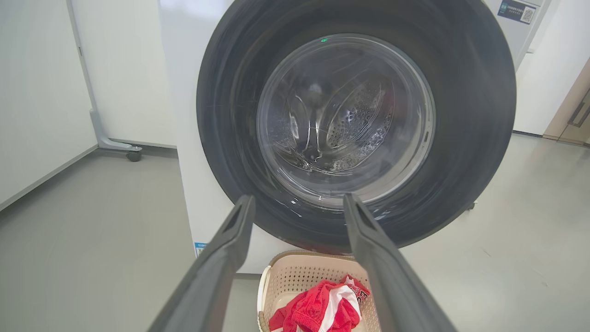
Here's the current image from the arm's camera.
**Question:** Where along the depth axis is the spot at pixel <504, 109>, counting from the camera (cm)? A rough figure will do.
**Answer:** Maybe 29 cm.

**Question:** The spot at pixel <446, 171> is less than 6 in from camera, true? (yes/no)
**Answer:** No

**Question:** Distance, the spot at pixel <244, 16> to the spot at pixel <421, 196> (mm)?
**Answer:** About 391 mm apart.

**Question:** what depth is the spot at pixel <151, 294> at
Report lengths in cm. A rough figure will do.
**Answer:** Roughly 48 cm from the viewpoint.

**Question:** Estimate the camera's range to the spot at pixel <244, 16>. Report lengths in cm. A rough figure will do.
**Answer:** Approximately 30 cm.

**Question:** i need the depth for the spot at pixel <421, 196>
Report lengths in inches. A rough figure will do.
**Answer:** Maybe 15 in.

